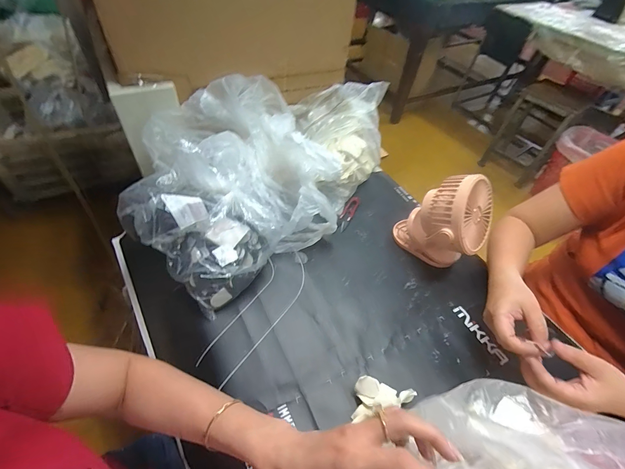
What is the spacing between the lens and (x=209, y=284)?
0.459 metres

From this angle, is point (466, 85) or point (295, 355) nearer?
point (295, 355)

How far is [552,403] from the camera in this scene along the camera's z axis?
1.077 feet

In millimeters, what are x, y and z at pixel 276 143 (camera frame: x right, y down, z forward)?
(-66, -165, 565)

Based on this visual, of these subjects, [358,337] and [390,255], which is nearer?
[358,337]

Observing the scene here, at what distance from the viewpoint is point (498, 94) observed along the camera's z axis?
88.44 inches

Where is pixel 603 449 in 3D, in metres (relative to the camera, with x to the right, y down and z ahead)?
(0.253, 0.187, 0.270)

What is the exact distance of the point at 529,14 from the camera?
5.323ft

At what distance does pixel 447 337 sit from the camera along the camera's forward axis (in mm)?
480

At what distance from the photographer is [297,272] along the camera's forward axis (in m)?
0.537

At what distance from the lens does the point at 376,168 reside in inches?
28.75

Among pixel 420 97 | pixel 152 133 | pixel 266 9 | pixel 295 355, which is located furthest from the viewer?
pixel 420 97

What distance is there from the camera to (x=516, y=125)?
5.972ft

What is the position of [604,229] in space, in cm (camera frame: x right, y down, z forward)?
(47.3, -0.8, 50.2)

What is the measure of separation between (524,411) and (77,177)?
1633 millimetres

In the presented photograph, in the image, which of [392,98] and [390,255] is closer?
[390,255]

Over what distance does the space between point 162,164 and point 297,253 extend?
0.889 ft

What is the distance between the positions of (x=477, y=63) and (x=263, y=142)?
2056 millimetres

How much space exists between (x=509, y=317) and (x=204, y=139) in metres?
0.525

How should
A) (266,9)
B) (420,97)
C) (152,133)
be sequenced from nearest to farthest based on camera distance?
(152,133) < (266,9) < (420,97)

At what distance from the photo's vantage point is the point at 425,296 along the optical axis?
52.2cm

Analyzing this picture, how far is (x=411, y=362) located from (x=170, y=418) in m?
0.318

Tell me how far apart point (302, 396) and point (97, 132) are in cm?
125.7
